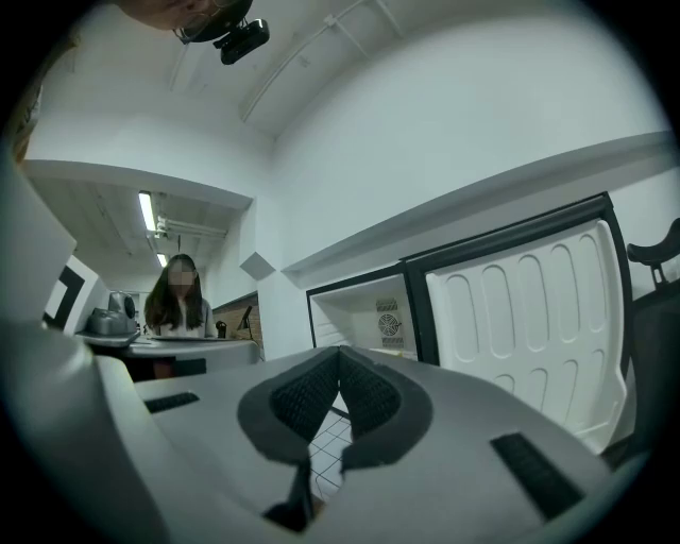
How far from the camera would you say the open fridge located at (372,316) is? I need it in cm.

around 61.9cm

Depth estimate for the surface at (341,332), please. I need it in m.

around 0.620m

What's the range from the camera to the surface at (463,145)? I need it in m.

around 0.410m

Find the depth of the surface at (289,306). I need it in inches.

around 43.5in

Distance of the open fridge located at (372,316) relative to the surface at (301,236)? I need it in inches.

around 25.6in

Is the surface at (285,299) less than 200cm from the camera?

yes

